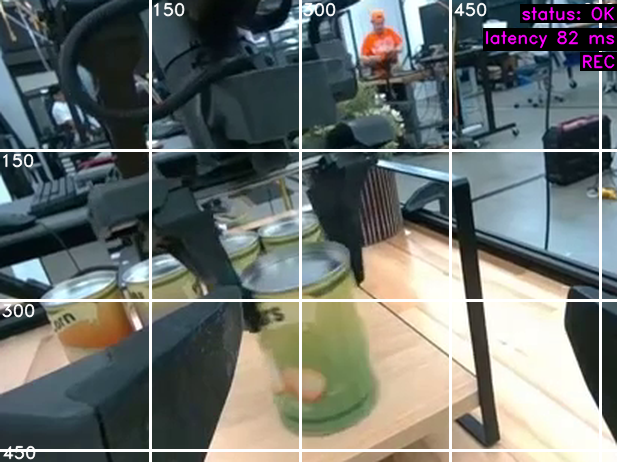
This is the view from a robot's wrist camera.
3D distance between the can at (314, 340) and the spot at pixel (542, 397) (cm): 18.2
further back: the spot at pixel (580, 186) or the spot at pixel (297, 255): spot at pixel (580, 186)
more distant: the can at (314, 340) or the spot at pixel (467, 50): spot at pixel (467, 50)
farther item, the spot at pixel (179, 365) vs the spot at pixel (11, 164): spot at pixel (11, 164)
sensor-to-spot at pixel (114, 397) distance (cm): 6.5
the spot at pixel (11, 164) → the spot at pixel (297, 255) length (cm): 407.4
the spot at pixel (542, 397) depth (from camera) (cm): 33.4
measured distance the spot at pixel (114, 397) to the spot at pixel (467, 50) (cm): 446.9
